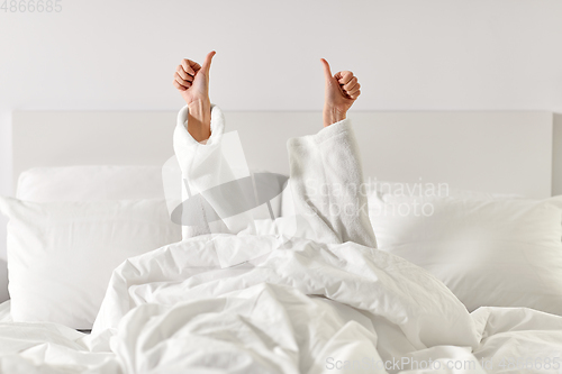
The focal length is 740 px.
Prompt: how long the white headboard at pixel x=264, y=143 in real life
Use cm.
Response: 186.8 centimetres

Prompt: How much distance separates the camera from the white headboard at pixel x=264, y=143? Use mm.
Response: 2518 millimetres

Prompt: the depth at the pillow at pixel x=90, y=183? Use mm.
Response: 2254 millimetres

